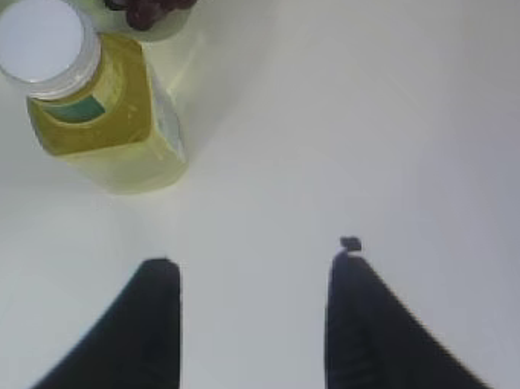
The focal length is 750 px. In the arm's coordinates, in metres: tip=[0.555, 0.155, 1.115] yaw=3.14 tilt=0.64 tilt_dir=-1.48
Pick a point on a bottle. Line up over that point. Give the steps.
Bottle: pixel (101, 113)
Where the gripper would land: (285, 324)
Offset right in the image ~ -0.083 m
Offset up in the image ~ 0.094 m
Image right, in the arm's axes = (cos(yaw), sin(yaw)) = (cos(3.14), sin(3.14)) = (-1.000, 0.002)
Image up, in the arm's axes = (-sin(yaw), cos(yaw)) = (-0.002, -1.000)
Move = offset right * image right + offset up * image up = -0.083 * (-1.000, 0.002) + 0.094 * (-0.002, -1.000) = (0.083, -0.094) m
Target = tip + move = (0.555, 0.155) + (0.083, -0.094) = (0.638, 0.061) m
Distance to move = sqrt(0.083**2 + (-0.094)**2) = 0.125 m
Already lined up (within 0.02 m)? 0.125 >= 0.02, so no
